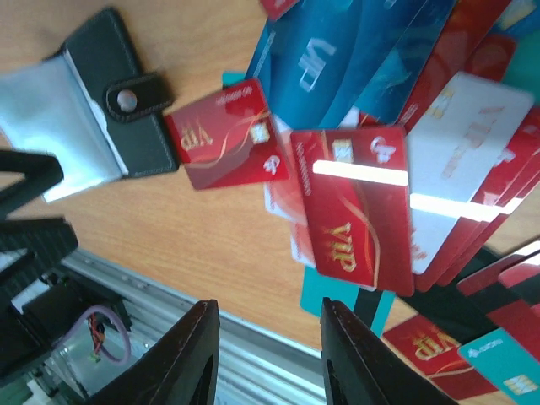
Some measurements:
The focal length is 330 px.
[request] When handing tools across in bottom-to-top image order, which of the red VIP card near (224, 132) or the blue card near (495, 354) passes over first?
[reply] the blue card
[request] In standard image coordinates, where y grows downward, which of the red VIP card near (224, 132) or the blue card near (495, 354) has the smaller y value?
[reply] the red VIP card
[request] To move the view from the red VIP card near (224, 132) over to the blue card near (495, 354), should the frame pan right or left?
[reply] right
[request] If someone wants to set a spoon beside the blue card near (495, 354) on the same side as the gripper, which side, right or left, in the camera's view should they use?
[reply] left
